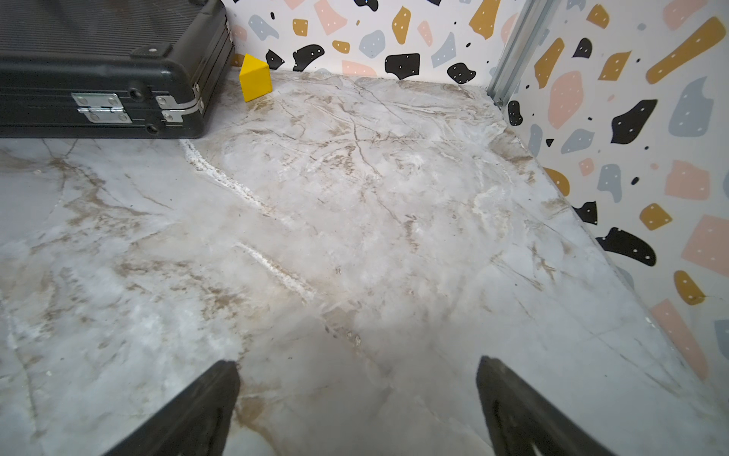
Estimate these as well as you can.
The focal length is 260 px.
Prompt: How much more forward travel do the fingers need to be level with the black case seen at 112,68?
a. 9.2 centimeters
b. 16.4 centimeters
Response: b

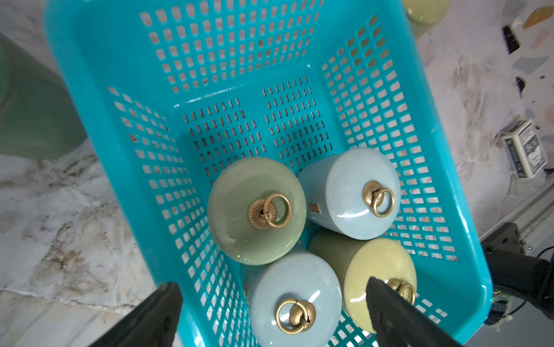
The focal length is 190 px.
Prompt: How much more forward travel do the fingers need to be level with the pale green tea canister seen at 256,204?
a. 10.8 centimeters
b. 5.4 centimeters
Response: b

